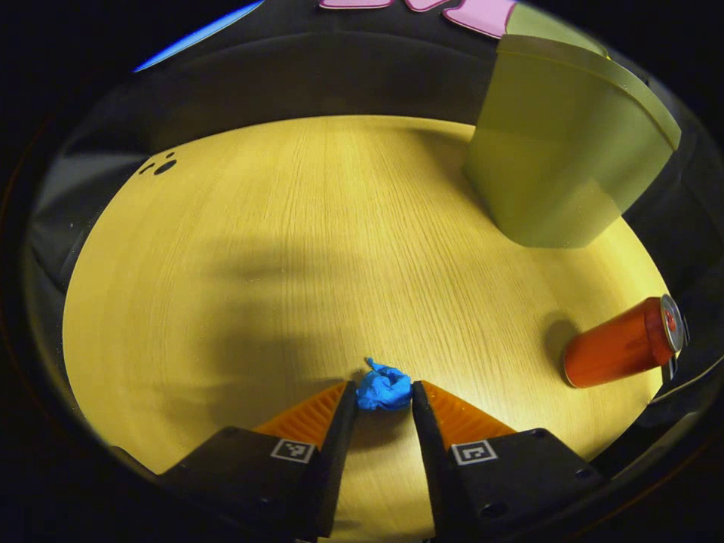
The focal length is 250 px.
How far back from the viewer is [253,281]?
18.5 cm

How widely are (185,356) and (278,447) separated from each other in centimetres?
13.6

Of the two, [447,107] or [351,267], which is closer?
[351,267]

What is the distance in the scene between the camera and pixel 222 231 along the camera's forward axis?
0.702 feet

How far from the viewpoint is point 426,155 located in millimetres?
318

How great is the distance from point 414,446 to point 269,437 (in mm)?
105

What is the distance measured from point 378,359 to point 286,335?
69mm

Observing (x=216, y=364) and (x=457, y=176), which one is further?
(x=457, y=176)

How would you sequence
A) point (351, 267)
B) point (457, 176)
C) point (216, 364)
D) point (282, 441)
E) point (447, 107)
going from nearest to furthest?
point (282, 441) → point (216, 364) → point (351, 267) → point (457, 176) → point (447, 107)

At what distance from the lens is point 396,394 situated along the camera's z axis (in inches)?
4.86

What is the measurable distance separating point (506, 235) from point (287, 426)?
27.5 centimetres

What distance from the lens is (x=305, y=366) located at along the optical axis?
0.151 meters

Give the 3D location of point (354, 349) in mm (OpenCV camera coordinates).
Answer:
(-6, 62, 160)

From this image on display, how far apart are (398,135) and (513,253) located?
0.973ft

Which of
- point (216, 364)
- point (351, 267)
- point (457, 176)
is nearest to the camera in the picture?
point (216, 364)

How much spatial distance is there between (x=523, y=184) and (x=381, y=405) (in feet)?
0.805

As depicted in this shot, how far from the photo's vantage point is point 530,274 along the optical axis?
205 millimetres

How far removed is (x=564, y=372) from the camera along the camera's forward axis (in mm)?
144

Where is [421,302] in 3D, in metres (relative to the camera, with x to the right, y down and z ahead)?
(0.047, 0.028, 0.184)

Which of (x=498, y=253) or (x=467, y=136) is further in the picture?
(x=467, y=136)

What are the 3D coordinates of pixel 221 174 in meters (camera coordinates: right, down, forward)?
(-0.199, -0.153, 0.271)

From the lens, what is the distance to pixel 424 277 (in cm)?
19.8

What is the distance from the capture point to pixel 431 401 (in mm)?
109
